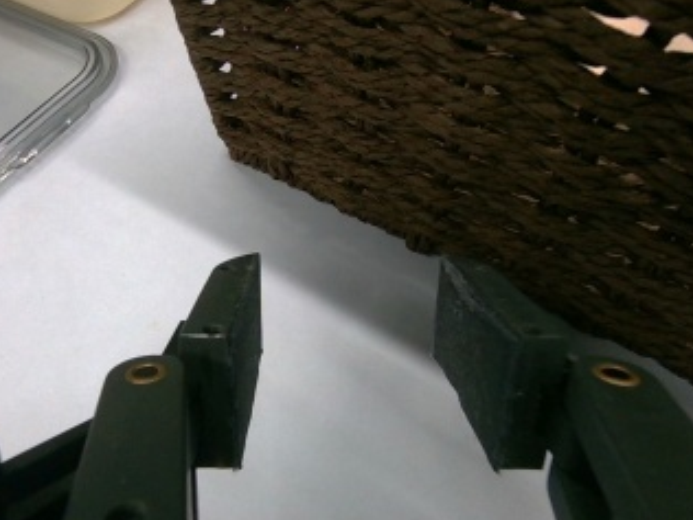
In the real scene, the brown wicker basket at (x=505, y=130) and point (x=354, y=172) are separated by 5.0 cm, point to point.
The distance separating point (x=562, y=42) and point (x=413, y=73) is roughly 3.5 cm.
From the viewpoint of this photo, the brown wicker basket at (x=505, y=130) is 11.1 cm away.
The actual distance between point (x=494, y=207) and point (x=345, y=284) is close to 5.1 cm.
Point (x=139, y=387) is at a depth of 6.2 cm.
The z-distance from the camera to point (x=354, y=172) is 14.8 cm.
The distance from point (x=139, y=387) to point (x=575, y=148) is 9.5 cm.
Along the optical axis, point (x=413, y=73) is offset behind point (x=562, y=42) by 2.6 cm.
